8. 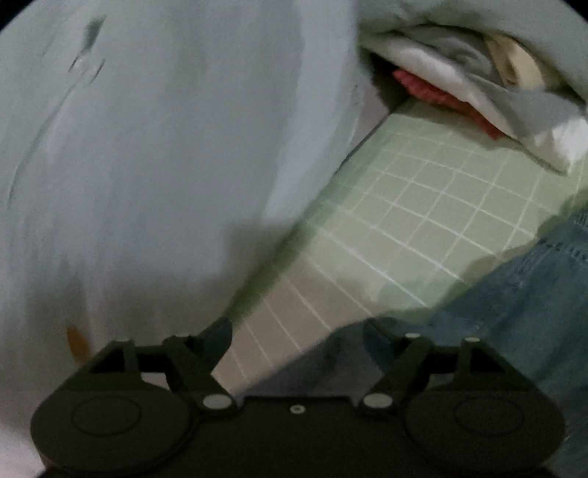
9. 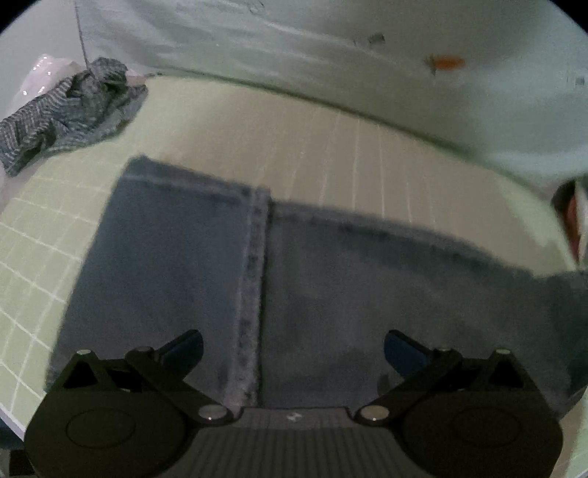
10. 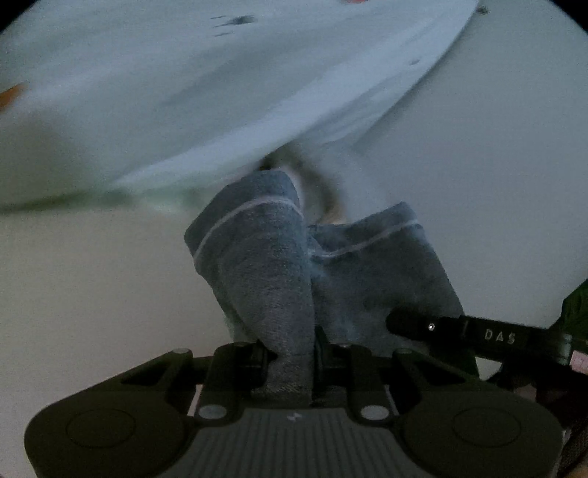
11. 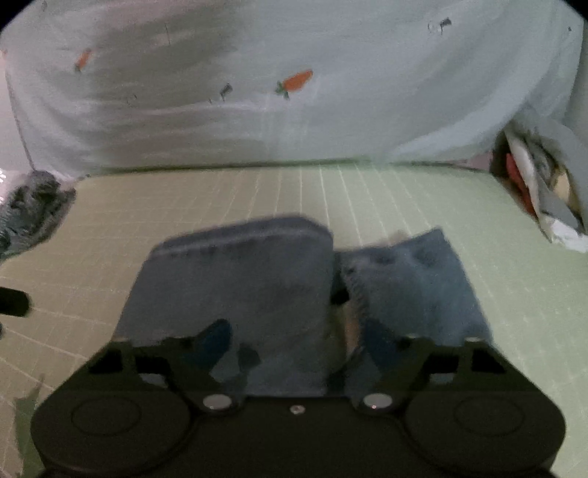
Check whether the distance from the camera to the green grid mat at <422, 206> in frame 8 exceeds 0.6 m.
No.

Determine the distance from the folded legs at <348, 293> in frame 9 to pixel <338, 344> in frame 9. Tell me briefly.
It's about 0.049 m.

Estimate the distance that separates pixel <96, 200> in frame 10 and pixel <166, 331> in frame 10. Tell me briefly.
Approximately 0.270 m.

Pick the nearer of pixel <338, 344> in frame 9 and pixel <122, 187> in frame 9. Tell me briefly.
Pixel <338, 344> in frame 9 sits closer.

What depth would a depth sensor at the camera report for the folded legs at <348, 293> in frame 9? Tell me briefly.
Close to 0.243 m.

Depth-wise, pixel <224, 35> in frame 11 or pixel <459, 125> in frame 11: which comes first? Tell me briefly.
Pixel <224, 35> in frame 11 is the nearer one.

